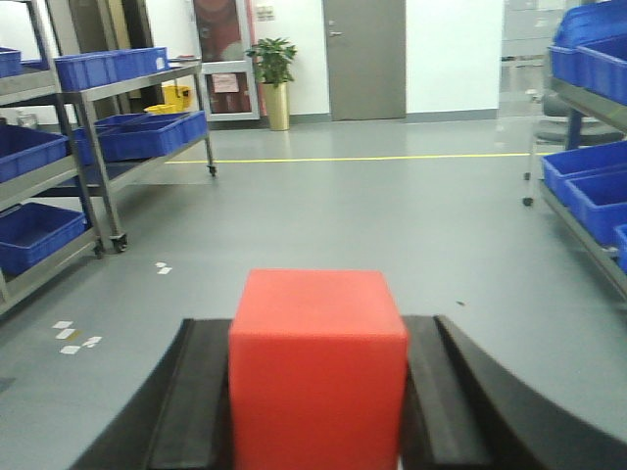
Operator: Which lies at the greater depth: pixel (x=100, y=277) or the bright red block near (x=318, y=382)?
Options: the bright red block near (x=318, y=382) | pixel (x=100, y=277)
Robot: pixel (x=100, y=277)
Operator: Which lies at the greater depth: pixel (x=70, y=402) or pixel (x=483, y=378)?
Options: pixel (x=483, y=378) | pixel (x=70, y=402)
Robot: pixel (x=70, y=402)
Operator: Which lies at the greater depth: pixel (x=80, y=152) or pixel (x=541, y=358)?
Options: pixel (x=80, y=152) | pixel (x=541, y=358)
Robot: pixel (x=80, y=152)
Operator: Which lies at the greater depth: pixel (x=564, y=179) or pixel (x=61, y=372)?
Options: pixel (x=564, y=179) | pixel (x=61, y=372)
Robot: pixel (x=564, y=179)
Operator: How much distance lies between pixel (x=100, y=277) and the bright red block near (x=318, y=382), point to point?
Options: 8 feet | 4 feet | 18 feet
Robot: 8 feet
Operator: What is the distance between pixel (x=61, y=372) and pixel (x=541, y=358), measured point to point?
Options: 3 feet | 5 feet
Robot: 5 feet
Operator: What's the spatial distance between pixel (x=483, y=378) and pixel (x=564, y=179)?
Options: 7 feet | 16 feet | 11 feet | 5 feet
Robot: 7 feet
